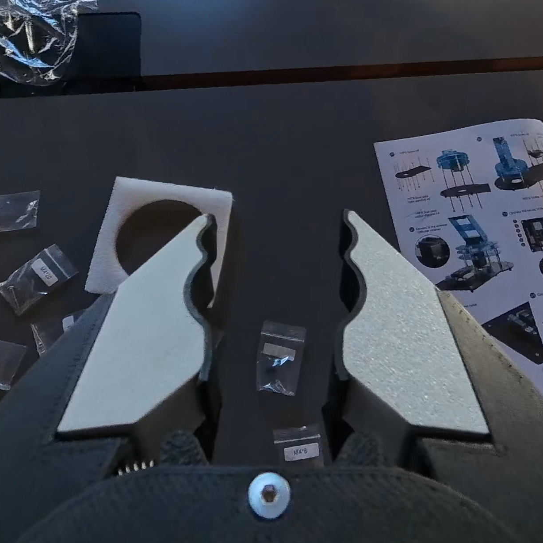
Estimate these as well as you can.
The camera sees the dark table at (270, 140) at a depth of 15.1 inches.
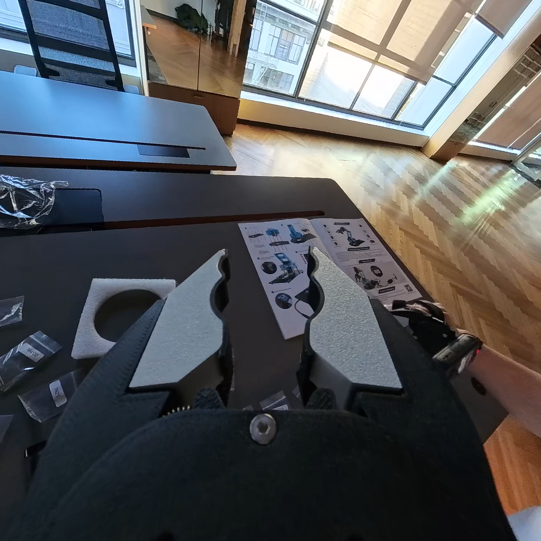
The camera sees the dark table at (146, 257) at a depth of 16.1 inches.
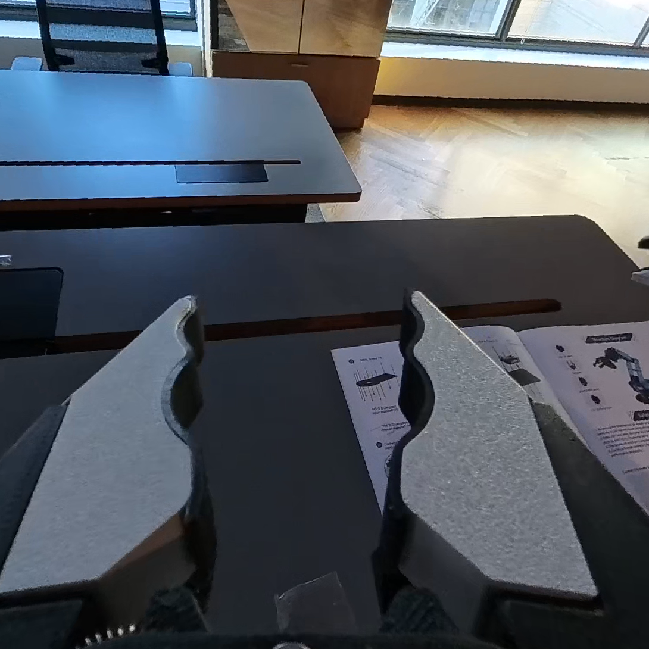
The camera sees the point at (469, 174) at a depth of 116.0 inches.
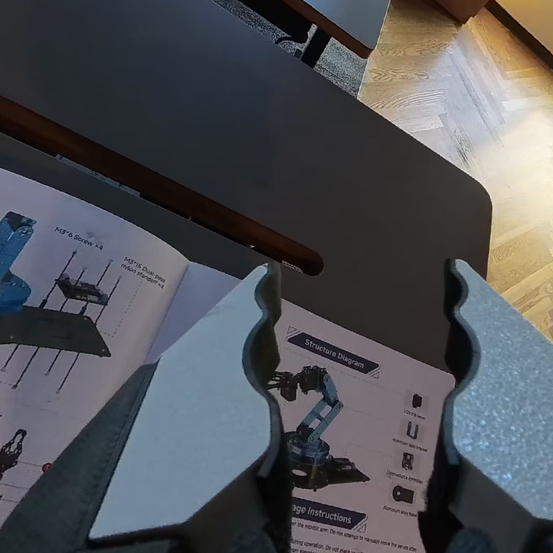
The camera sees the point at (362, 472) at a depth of 10.4 inches.
